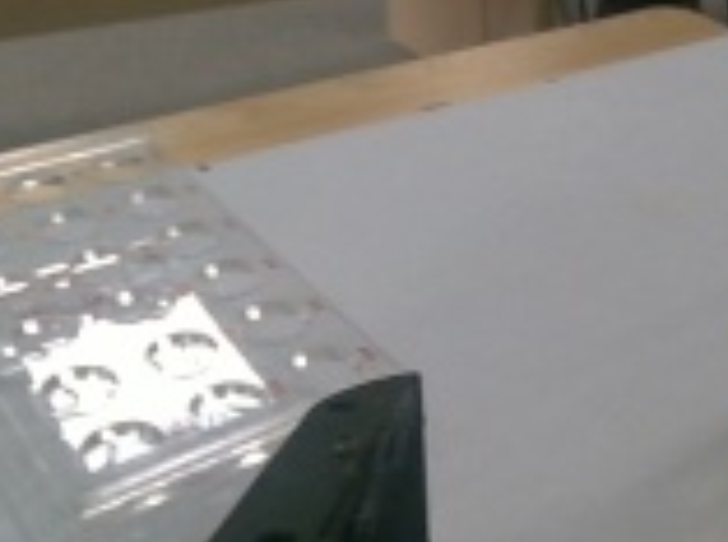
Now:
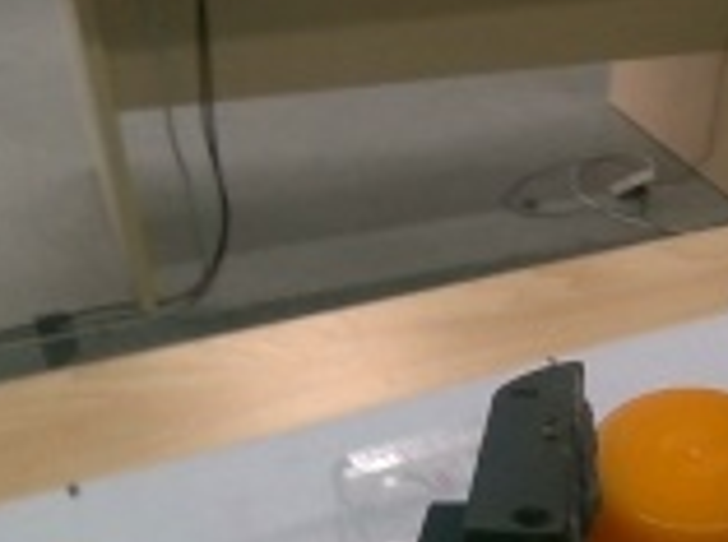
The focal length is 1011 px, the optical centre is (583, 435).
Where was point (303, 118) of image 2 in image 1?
[62, 77]
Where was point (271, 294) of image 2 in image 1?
hidden
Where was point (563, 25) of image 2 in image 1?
out of view
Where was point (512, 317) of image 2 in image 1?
[178, 147]
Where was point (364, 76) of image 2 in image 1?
[104, 12]
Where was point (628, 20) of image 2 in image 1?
out of view
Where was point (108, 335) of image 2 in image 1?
out of view
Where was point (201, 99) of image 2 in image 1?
out of view
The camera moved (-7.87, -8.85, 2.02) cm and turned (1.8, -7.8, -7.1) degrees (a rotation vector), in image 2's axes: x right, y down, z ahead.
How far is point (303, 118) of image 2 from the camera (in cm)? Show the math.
In image 1: (62, 77)
Lens distortion: small
With the camera's turn undone = (62, 77) rotated by (-1.8, 7.8, 7.1) degrees = (272, 81)
Disparity in y = 81 − 118 = -37 px
Pixels from centre = 81 − 435 = -354 px
Depth = (focal length × move down − pixels from centre × move ahead) ÷ disparity = (1011 × (-8.85) − (-354) × 2.02) ÷ (-37) = (-8947.35 − (-715.08)) ÷ (-37) = -8232.27 ÷ (-37) = 222.5 cm
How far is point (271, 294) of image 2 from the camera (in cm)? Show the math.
In image 1: hidden, so can't triangulate
Depth by eye ≈ 166.8 cm
